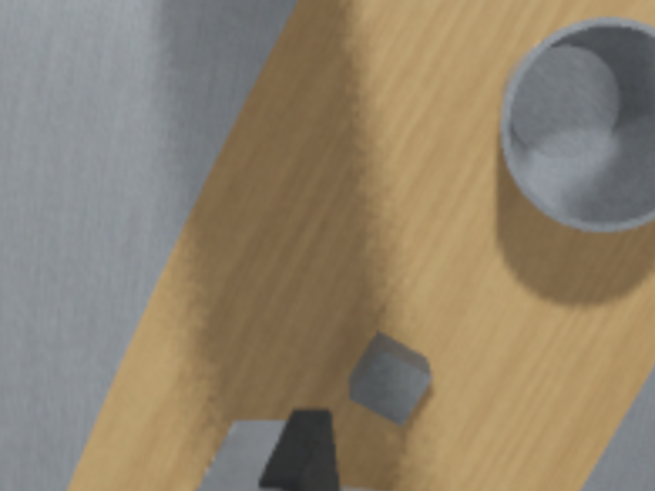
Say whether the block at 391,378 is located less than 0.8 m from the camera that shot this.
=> Yes
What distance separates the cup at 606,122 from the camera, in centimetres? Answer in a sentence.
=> In camera coordinates, the cup at 606,122 has a depth of 47.7 cm.
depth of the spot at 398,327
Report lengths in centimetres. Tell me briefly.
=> The spot at 398,327 is at a depth of 50.3 cm.
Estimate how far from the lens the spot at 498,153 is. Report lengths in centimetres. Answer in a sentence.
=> The distance between the lens and the spot at 498,153 is 48.5 cm.
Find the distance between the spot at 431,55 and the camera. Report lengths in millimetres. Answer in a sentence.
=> The spot at 431,55 has a depth from the camera of 475 mm.
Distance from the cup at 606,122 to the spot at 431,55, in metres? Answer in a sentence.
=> The direct distance between the spot at 431,55 and the cup at 606,122 works out to 0.083 m.
